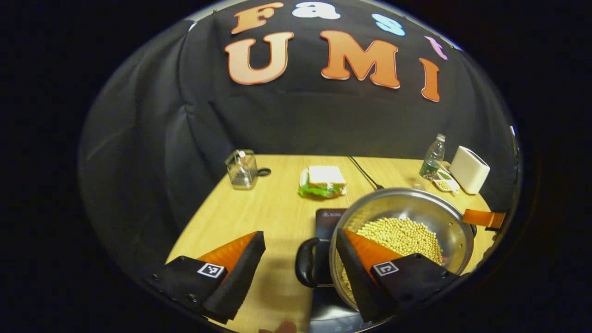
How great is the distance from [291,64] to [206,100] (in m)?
0.44

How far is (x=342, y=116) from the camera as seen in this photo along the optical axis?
1.871 feet

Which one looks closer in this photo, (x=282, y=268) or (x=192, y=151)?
(x=282, y=268)

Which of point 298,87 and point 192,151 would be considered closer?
point 298,87

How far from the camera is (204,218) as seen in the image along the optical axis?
312 millimetres

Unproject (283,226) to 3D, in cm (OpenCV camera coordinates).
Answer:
(-2.7, 14.9, 30.7)

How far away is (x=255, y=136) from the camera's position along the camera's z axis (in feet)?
2.20

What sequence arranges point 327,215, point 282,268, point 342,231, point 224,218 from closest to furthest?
point 342,231, point 282,268, point 327,215, point 224,218

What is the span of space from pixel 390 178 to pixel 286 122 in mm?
499

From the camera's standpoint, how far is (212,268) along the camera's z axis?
6.0 cm

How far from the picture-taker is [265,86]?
1.709ft

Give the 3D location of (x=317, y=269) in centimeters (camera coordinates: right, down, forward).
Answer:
(3.4, 17.7, 17.4)

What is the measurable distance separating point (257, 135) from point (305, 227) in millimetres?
527

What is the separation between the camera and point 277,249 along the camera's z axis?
0.25 meters

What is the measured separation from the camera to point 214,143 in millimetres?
664

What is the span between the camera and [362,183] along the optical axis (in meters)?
0.45

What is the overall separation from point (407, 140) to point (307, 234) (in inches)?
28.05

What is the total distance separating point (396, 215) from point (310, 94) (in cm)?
55.3

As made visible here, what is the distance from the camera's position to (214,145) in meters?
0.67

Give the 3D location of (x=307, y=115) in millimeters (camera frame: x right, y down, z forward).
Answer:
(51, -249, 585)

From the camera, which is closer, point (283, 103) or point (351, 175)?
point (351, 175)

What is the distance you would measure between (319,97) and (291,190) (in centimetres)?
42.7

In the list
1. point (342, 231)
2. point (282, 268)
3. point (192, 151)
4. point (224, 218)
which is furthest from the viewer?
point (192, 151)
